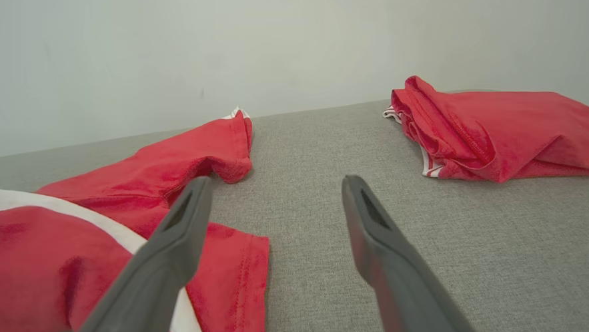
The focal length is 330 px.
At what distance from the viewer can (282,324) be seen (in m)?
0.200

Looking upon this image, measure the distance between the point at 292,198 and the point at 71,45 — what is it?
1.826 feet

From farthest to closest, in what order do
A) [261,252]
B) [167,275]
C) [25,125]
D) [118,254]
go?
[25,125] → [261,252] → [118,254] → [167,275]

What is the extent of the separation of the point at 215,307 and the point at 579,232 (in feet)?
0.813

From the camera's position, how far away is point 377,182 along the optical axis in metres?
0.293

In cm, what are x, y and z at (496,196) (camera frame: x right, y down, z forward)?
(16.0, 2.4, 26.5)

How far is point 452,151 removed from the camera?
0.903 feet

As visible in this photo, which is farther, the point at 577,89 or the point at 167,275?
the point at 577,89

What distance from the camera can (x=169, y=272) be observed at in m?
0.075

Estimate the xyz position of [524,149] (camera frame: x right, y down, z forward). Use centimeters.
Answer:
(18.1, -1.3, 26.1)

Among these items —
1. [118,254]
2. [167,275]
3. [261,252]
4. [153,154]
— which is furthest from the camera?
[153,154]

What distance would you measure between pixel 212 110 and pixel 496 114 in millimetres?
490

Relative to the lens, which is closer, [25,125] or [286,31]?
[286,31]

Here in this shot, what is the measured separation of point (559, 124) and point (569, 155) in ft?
0.093

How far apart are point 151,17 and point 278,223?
48.2cm

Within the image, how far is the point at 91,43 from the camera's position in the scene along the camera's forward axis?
57.5 cm

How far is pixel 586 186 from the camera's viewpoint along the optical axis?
266 mm

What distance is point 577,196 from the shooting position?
25.7 cm

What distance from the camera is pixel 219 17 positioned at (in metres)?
0.556

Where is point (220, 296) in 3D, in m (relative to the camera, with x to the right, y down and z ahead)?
(-0.045, 0.079, 0.201)

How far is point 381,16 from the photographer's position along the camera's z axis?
0.555 meters

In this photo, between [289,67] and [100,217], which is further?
[289,67]

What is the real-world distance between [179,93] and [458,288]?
1.872 ft
